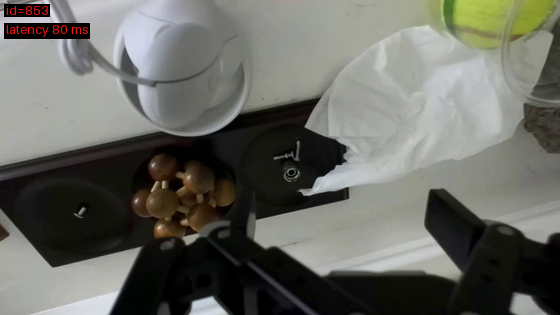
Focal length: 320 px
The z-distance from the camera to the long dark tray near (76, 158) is 25.6 cm.
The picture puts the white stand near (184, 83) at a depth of 12.8 cm.
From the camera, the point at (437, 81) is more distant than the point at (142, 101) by 13.7 cm.
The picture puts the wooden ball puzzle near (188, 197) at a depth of 25.2 cm.
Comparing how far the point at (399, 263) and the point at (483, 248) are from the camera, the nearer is the point at (483, 248).
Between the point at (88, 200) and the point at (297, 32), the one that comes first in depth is the point at (297, 32).
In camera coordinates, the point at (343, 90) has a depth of 25.9 cm.
